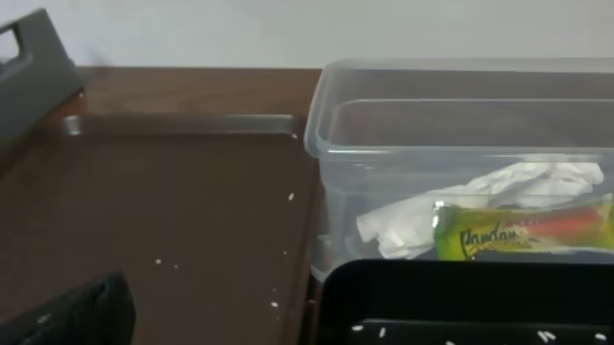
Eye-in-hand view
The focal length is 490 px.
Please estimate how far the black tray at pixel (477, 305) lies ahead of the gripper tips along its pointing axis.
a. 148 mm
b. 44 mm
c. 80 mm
a.
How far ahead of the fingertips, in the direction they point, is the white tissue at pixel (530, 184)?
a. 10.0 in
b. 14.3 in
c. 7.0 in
c.
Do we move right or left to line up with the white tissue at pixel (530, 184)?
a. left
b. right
b.
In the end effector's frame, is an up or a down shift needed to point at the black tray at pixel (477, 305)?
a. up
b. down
b.
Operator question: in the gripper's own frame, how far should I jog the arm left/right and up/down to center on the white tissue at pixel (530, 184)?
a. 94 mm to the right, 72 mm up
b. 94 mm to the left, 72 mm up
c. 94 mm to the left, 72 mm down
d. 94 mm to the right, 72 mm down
d.
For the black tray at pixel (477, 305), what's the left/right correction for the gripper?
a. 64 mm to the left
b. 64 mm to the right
b.
